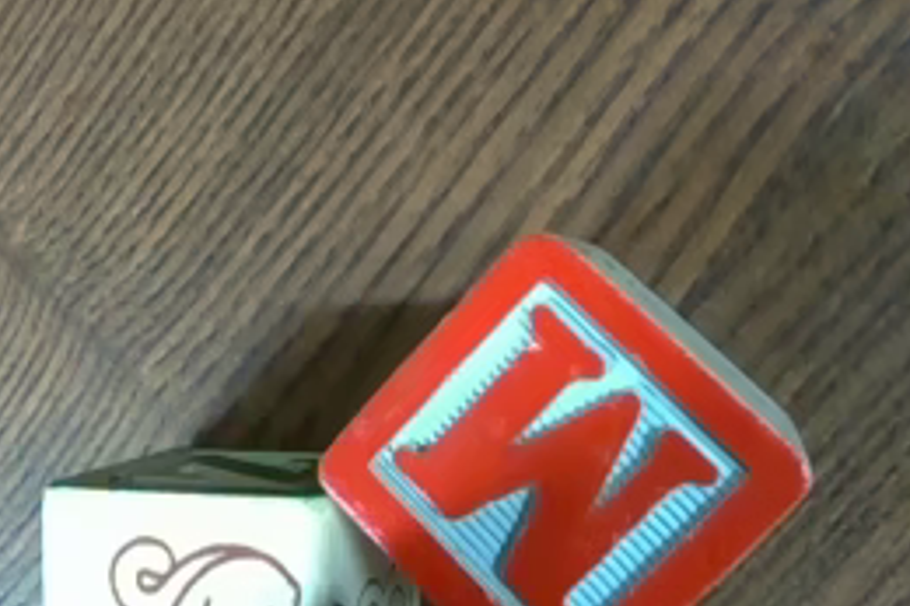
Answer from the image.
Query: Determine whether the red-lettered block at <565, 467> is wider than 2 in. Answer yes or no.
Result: no
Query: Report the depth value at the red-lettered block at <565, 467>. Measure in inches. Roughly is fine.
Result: The range from the camera to the red-lettered block at <565, 467> is 4 in.
